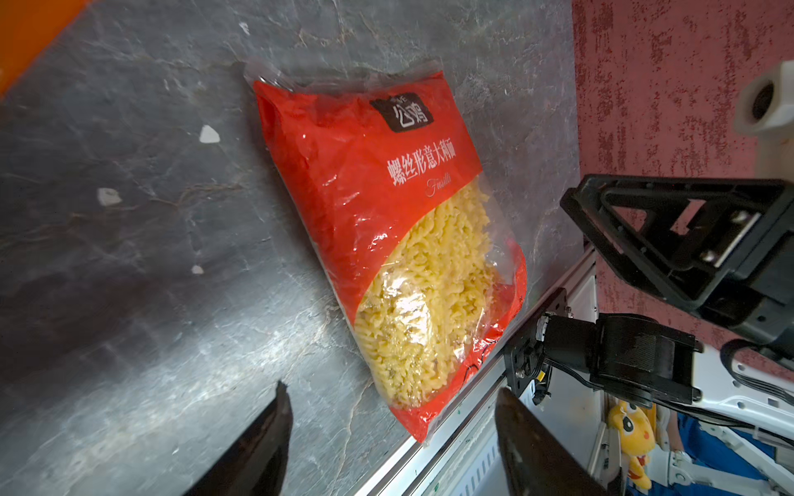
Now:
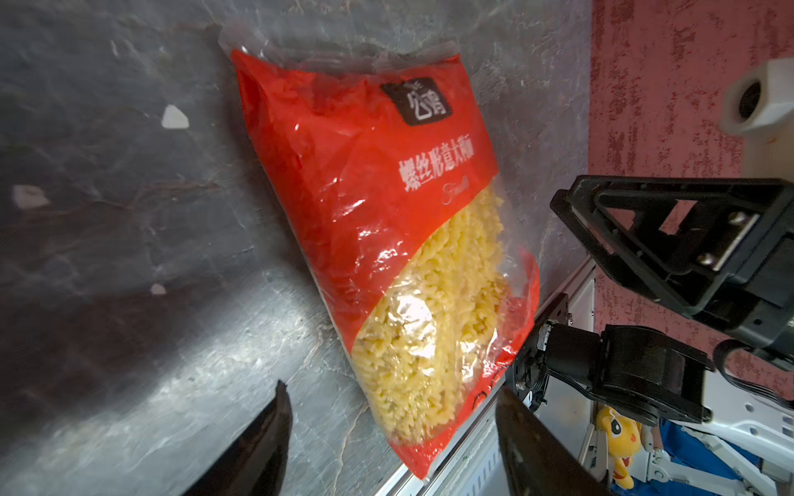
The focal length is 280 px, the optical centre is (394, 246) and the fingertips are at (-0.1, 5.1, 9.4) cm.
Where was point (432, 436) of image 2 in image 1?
[427, 400]
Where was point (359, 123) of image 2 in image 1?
[353, 132]
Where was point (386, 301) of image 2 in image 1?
[380, 277]
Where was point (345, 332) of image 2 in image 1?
[347, 305]
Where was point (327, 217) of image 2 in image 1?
[330, 206]
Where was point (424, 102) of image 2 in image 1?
[408, 112]
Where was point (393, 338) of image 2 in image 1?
[388, 309]
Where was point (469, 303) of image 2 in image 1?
[457, 285]
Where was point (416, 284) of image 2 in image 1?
[406, 263]
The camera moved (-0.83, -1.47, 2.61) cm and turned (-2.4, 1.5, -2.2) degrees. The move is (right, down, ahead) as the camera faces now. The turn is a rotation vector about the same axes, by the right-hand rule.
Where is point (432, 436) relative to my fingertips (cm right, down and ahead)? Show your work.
Same point in image 1: (427, 400)
Lens distortion: small
With the camera's turn undone = (427, 400) rotated by (2.4, -1.5, 2.2) degrees = (413, 386)
Parallax in y = 386 - 436 = -50 px
Pixels from centre = 386 - 246 = 140 px
Depth = (focal length · move down - pixels from centre · move ahead) / parallax = (280 · (-1.47) - 140 · 2.61) / (-50) = (-411.6 - 365.4) / (-50) = -777 / (-50) = 15.5 cm
Right of the camera ≈ 2.1 cm
Down from the camera ≈ 9.9 cm
From the fingertips = (right, down, depth) - fingertips = (2.1, 9.9, 15.5) - (-0.1, 5.1, 9.4) = (2.2, 4.8, 6.1) cm
Between the fingers? no
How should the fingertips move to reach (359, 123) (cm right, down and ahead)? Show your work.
Same point in image 1: (353, 132)
Lens distortion: small
With the camera's turn undone = (353, 132) rotated by (2.4, -1.5, 2.2) degrees = (349, 116)
Parallax in x = 349 - 359 = -10 px
Pixels from centre = 349 - 394 = -45 px
Depth = (focal length · move right - pixels from centre · move ahead) / parallax = (280 · (-0.83) - (-45) · 2.61) / (-10) = (-232.4 - (-117.45)) / (-10) = -114.95 / (-10) = 11.5 cm
Right of the camera ≈ -1.4 cm
Down from the camera ≈ -4.7 cm
From the fingertips = (right, down, depth) - fingertips = (-1.4, -4.7, 11.5) - (-0.1, 5.1, 9.4) = (-1.3, -9.8, 2.1) cm
Between the fingers? no
